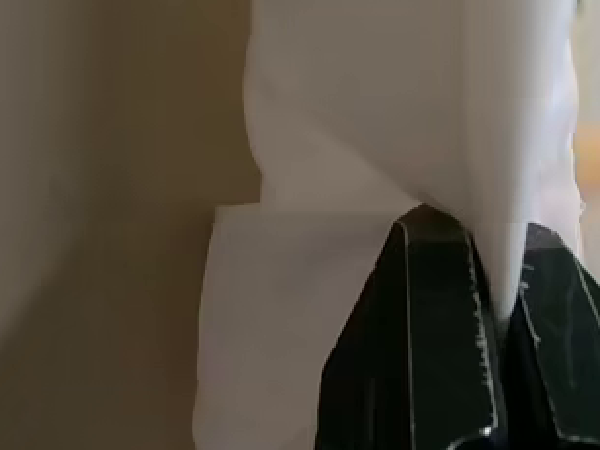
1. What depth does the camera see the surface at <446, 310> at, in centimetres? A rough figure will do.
7cm
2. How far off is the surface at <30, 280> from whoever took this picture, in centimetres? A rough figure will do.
10cm
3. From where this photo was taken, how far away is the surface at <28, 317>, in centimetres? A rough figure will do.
10cm
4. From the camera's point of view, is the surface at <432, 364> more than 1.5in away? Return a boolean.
true
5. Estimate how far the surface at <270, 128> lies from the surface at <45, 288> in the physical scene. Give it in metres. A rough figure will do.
0.04m
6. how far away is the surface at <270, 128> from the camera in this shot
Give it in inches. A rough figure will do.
4in
